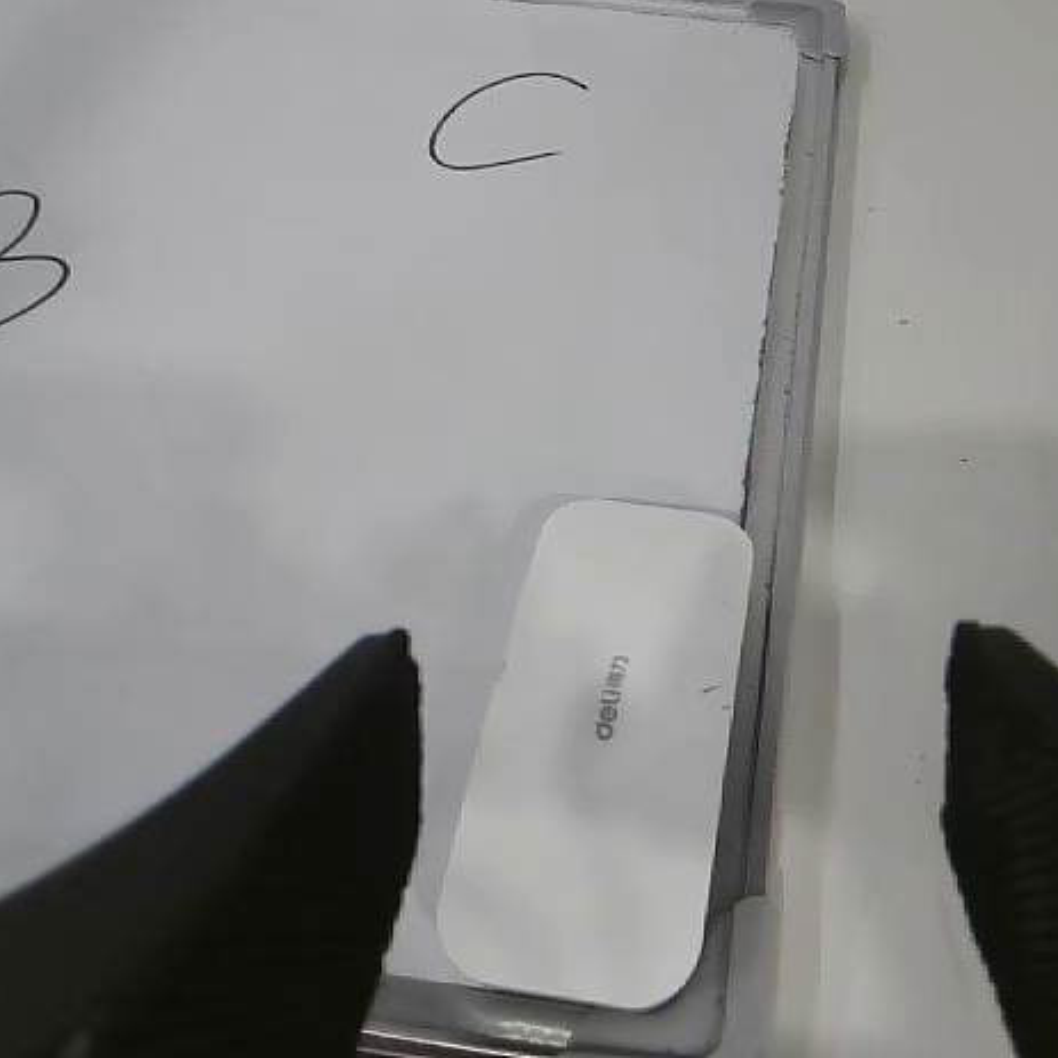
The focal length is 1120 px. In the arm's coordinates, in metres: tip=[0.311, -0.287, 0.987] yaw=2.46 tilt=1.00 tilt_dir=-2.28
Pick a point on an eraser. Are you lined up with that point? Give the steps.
Eraser: pixel (602, 750)
Where the gripper would land if lowered straight down: (648, 965)
Error right in the picture ≈ -0.011 m
Error up in the picture ≈ 0.049 m
Picture right, in the arm's axes = (cos(yaw), sin(yaw)) = (cos(2.46), sin(2.46)) = (-0.777, 0.630)
Picture up, in the arm's axes = (-sin(yaw), cos(yaw)) = (-0.630, -0.777)
Move = error right × picture right + error up × picture up = -0.011 × (-0.777, 0.630) + 0.049 × (-0.630, -0.777) = (-0.022, -0.045) m
Target = tip + move = (0.311, -0.287) + (-0.022, -0.045) = (0.289, -0.332) m
Length of the move = √((-0.022)² + (-0.045)²) = 0.050 m
Lined up (within 0.02 m)? 0.050 ≥ 0.02, so no
